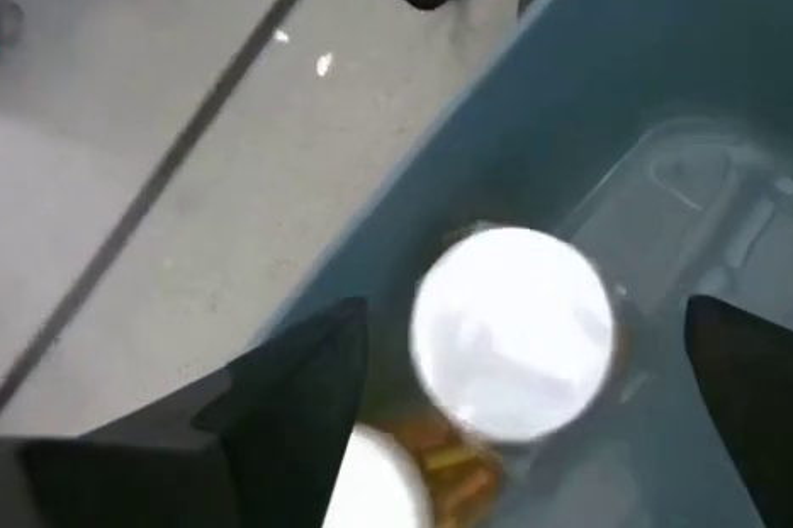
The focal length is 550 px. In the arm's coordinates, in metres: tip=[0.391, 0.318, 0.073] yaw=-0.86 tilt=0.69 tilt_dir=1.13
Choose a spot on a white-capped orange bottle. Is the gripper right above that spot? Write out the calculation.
White-capped orange bottle: at (513, 330)
Going straight down, the gripper lands at: (533, 324)
Error right in the picture ≈ -0.004 m
Error up in the picture ≈ 0.000 m
Picture right, in the arm's axes = (cos(yaw), sin(yaw)) = (cos(-0.86), sin(-0.86)) = (0.652, -0.758)
Picture up, in the arm's axes = (-sin(yaw), cos(yaw)) = (0.758, 0.652)
Move = error right × picture right + error up × picture up = -0.004 × (0.652, -0.758) + 0.000 × (0.758, 0.652) = (-0.003, 0.003) m
Goal = tip + move = (0.391, 0.318) + (-0.003, 0.003) = (0.388, 0.321) m
Distance to move = √((-0.003)² + 0.003²) = 0.004 m
Lined up (within 0.02 m)? 0.004 < 0.02, so yes
